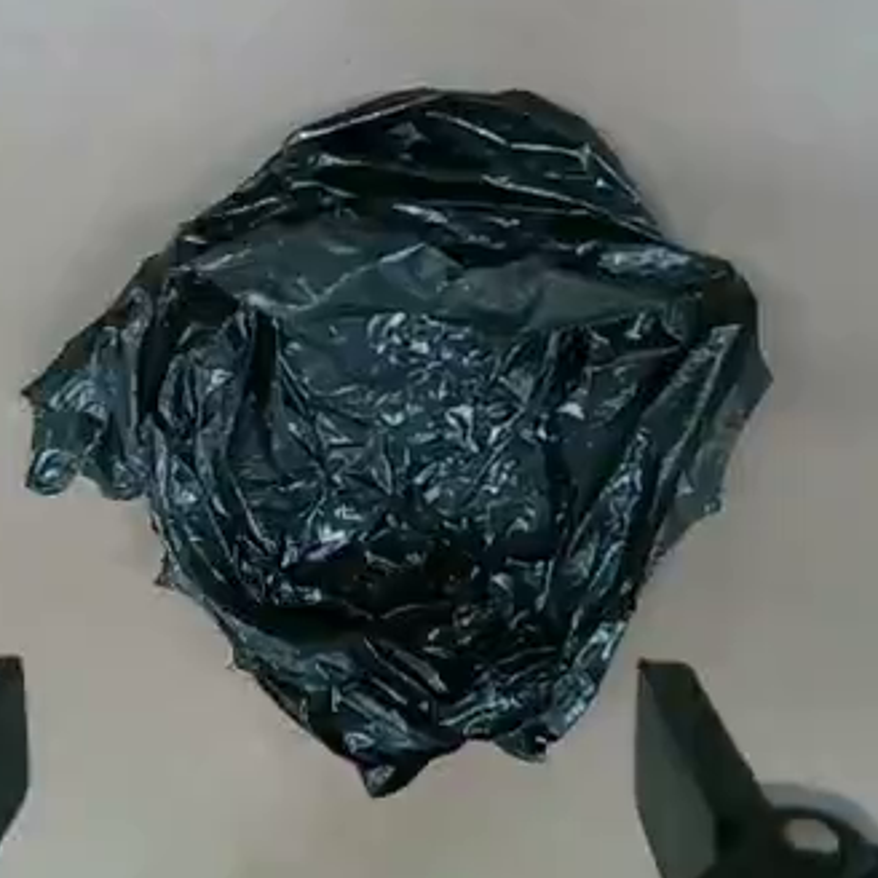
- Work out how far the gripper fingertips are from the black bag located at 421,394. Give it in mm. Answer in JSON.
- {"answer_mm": 444}
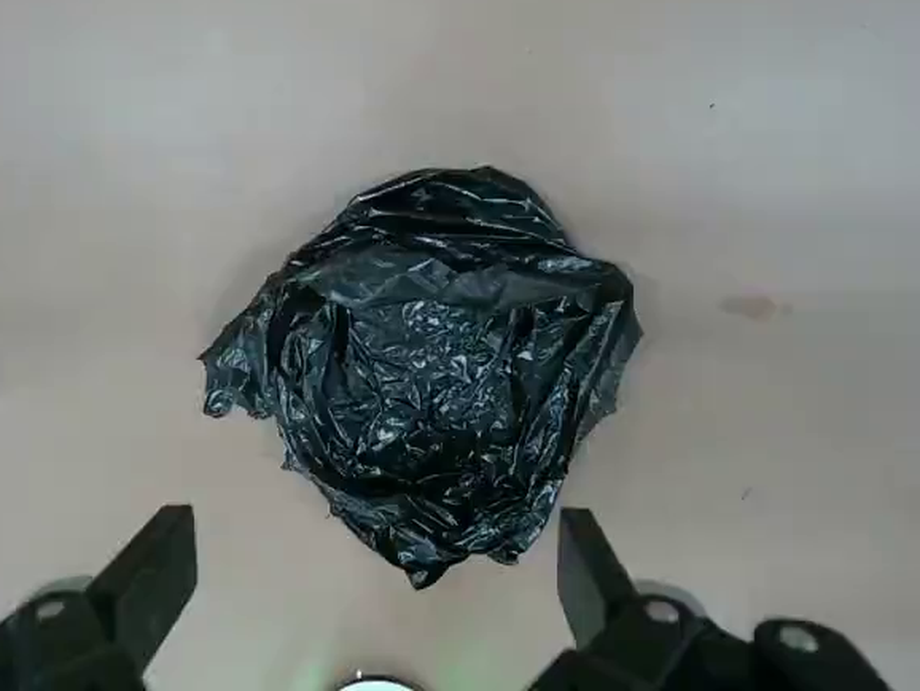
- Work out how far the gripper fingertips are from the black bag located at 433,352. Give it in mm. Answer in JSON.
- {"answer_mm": 445}
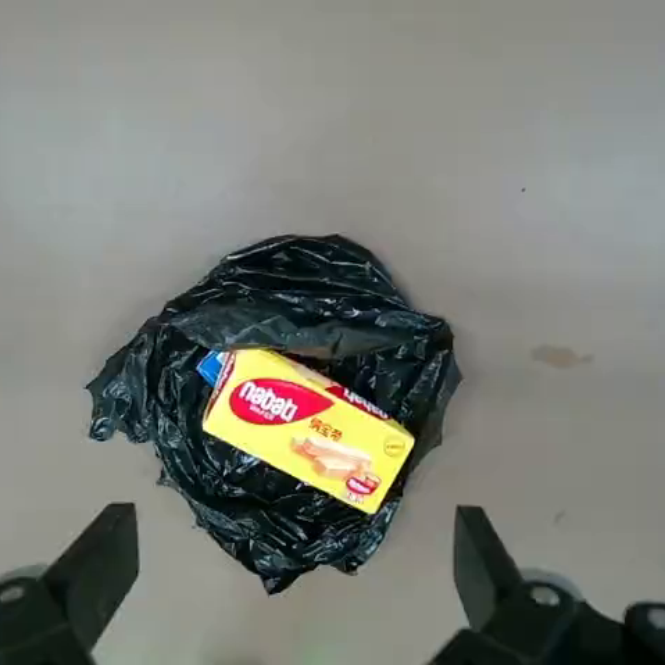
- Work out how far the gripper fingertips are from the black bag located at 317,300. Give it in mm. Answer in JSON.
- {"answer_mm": 422}
